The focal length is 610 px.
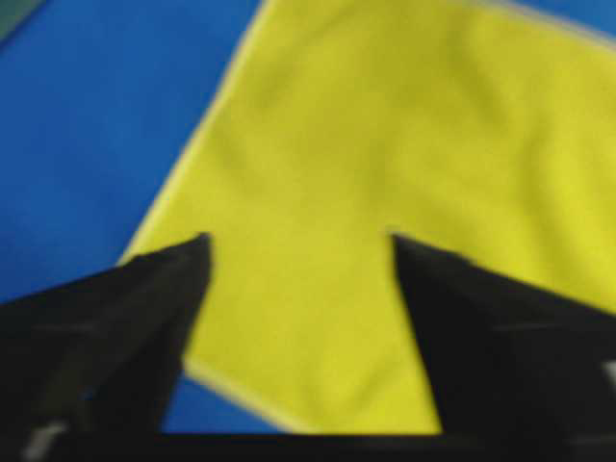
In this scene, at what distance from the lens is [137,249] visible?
12.02 inches

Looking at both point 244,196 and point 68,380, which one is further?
point 244,196

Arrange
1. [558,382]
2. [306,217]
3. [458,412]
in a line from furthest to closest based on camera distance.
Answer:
[306,217], [458,412], [558,382]

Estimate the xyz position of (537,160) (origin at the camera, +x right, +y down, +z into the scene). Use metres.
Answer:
(0.132, -0.037, 0.336)

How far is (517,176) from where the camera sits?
0.33 meters

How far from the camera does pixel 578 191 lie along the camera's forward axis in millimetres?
326

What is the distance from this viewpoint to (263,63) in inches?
14.72

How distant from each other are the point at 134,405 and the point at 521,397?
76 millimetres

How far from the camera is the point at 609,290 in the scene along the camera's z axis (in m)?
0.29

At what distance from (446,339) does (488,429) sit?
0.02m

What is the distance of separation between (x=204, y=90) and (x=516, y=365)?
0.30m

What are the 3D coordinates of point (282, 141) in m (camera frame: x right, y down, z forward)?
(-0.008, -0.048, 0.342)

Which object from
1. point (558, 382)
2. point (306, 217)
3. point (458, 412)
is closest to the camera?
point (558, 382)

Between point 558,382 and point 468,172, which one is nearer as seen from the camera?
point 558,382

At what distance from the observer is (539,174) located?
0.33 metres

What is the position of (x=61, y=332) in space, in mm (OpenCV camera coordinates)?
(-36, 16, 93)

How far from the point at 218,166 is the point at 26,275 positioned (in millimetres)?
111

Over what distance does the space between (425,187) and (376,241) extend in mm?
44

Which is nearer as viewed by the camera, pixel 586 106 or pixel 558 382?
pixel 558 382

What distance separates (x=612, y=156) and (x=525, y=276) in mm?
98

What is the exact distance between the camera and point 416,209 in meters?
0.32

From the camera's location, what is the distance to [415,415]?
26.5 cm

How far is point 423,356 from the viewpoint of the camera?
0.14m
